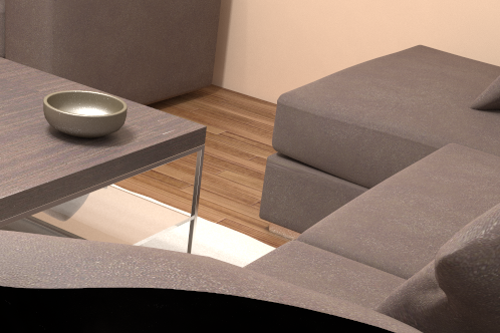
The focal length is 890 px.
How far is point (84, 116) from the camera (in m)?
2.351
